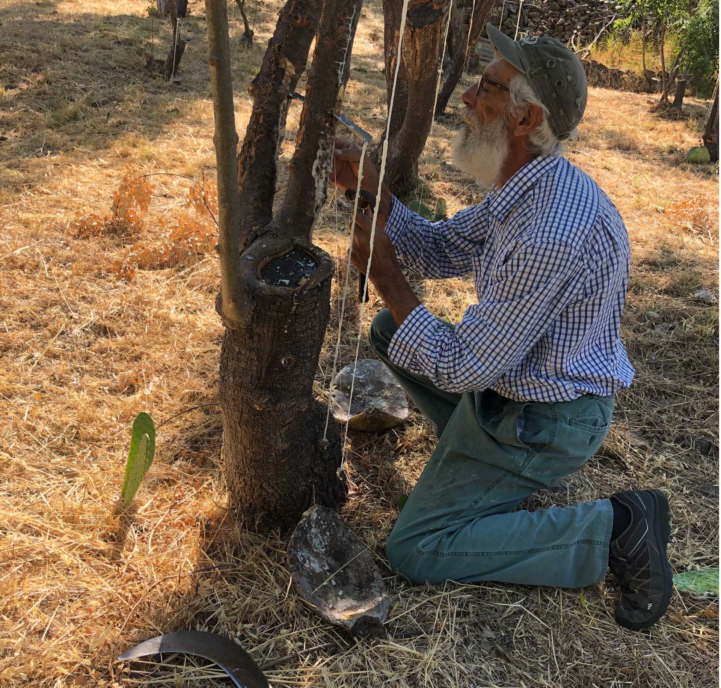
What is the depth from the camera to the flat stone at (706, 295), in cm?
368.2
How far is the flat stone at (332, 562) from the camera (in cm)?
177.2
